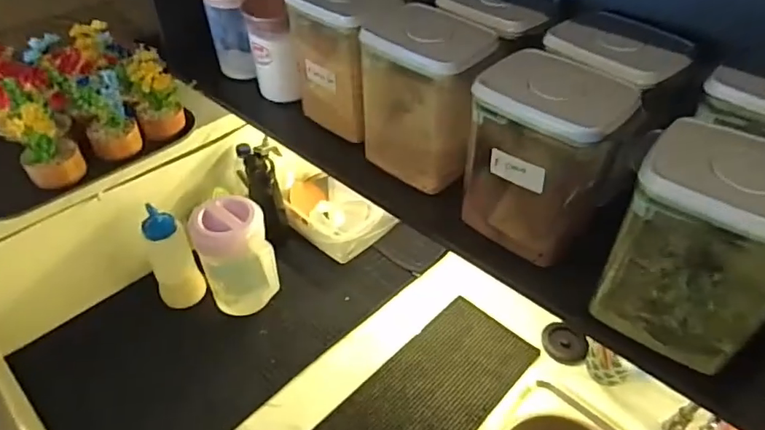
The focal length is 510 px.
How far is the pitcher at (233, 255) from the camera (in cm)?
98.5
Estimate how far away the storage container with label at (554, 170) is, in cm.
58.5
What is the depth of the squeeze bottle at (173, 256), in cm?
100.2
